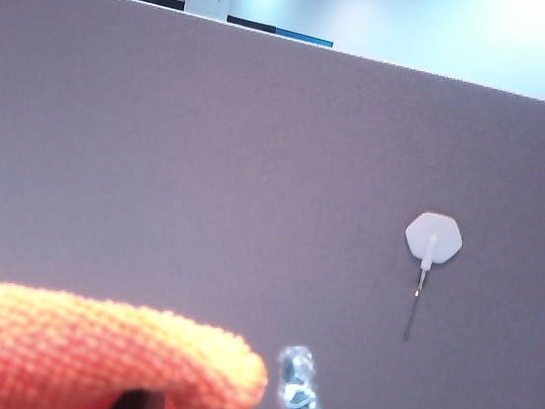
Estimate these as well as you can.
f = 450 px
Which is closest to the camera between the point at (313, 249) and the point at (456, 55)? The point at (313, 249)
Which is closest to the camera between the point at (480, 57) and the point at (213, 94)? The point at (213, 94)
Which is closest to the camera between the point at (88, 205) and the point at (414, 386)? The point at (414, 386)
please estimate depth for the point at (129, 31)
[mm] 311 millimeters
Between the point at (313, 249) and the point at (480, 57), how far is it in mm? 3167 millimeters
